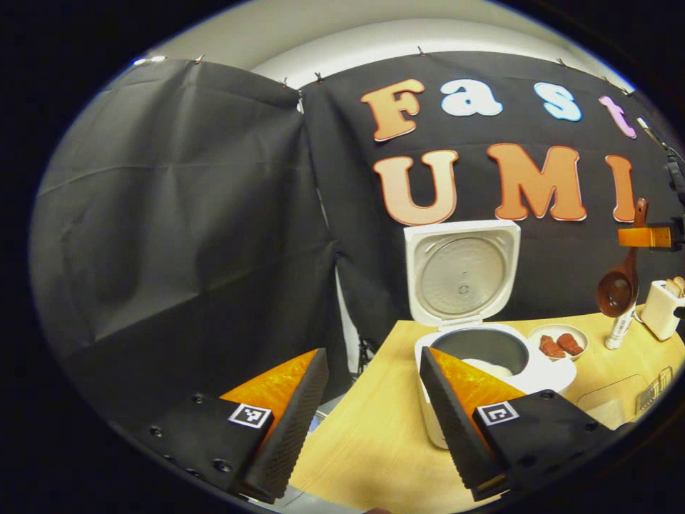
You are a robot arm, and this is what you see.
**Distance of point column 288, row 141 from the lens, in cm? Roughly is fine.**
88 cm

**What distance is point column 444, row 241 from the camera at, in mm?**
386 mm

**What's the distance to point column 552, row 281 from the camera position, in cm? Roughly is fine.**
52 cm

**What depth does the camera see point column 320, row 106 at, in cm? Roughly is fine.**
94 cm

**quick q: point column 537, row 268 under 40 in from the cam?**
Yes

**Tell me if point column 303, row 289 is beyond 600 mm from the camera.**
Yes

